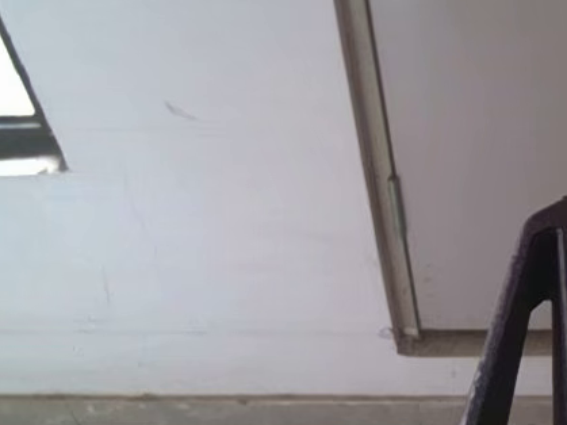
What distance separates the spot at (213, 190) from the camera?
(1) 1.23 m
(2) 0.60 m
(3) 2.54 m
(4) 5.23 m

(1) 1.23 m

Depth estimate for the spot at (338, 103), please.
(1) 0.61 m
(2) 0.18 m
(3) 0.34 m
(4) 1.10 m

(4) 1.10 m

Is the distance from the camera to the spot at (487, 153) smaller than the distance from the camera to the spot at (364, 372)?
(1) Yes
(2) No

(1) Yes

Checking: how far is the spot at (329, 279) from my camera right now?
(1) 3.53 m
(2) 0.78 m
(3) 1.29 m
(4) 2.13 m

(3) 1.29 m

ok so the spot at (386, 219) and the spot at (487, 3), which one is further away from the camera in this shot
(1) the spot at (386, 219)
(2) the spot at (487, 3)

(1) the spot at (386, 219)

